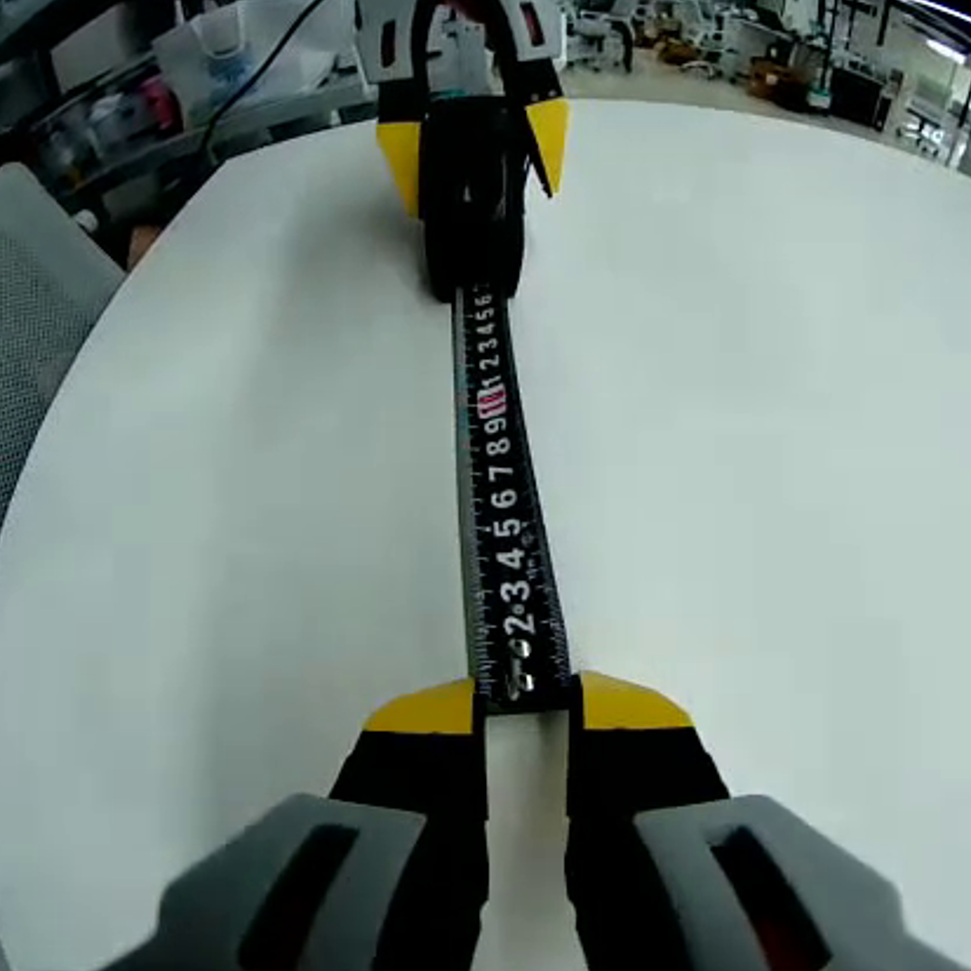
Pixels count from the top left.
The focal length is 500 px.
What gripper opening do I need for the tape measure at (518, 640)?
0.023 m.
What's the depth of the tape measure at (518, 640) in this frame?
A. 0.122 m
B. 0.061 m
A. 0.122 m
